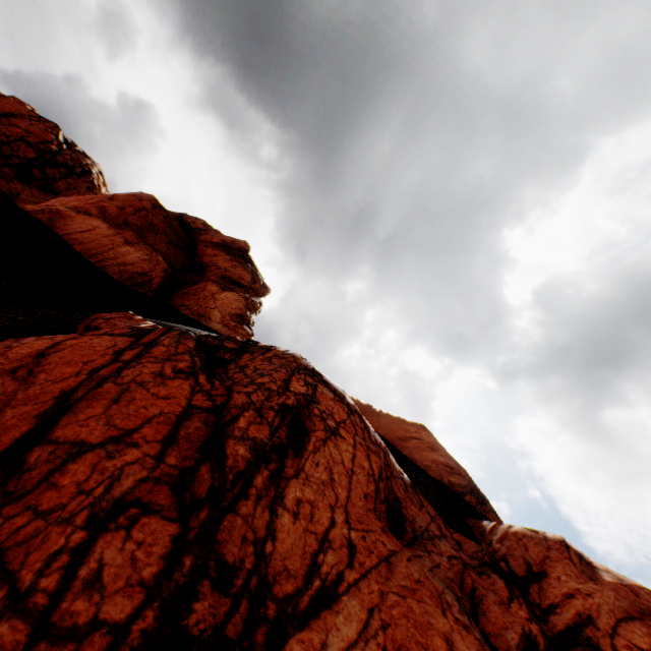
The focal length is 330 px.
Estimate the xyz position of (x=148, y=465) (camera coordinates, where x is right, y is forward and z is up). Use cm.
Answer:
(-168, 309, -133)

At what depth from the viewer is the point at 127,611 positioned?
238 centimetres

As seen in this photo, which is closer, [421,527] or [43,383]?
[43,383]

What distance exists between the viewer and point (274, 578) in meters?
3.14

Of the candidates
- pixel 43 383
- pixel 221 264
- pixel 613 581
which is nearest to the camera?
pixel 43 383

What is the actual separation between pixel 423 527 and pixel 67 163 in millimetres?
39433

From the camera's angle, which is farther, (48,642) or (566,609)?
(566,609)

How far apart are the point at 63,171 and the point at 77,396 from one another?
119ft

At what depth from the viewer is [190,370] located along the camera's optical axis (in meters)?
4.18

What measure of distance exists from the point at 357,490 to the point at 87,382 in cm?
360

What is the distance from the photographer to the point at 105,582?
7.85 feet

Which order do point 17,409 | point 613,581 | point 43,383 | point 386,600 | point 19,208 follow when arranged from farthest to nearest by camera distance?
1. point 19,208
2. point 613,581
3. point 43,383
4. point 17,409
5. point 386,600

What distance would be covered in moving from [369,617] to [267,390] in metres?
2.58

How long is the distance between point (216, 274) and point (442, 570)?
17.8 metres

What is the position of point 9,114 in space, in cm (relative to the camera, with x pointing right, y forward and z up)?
(-2697, 2780, 1802)

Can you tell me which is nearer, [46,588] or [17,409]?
[46,588]

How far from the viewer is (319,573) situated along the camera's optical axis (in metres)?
3.31

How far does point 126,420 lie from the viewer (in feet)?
11.3

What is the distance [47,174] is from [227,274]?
22557 mm

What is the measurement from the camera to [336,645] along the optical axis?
2.90 meters

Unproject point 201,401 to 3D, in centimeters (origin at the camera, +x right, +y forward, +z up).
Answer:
(-147, 388, -90)

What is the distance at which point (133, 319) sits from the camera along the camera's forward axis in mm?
6539

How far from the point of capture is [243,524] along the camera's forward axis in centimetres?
321
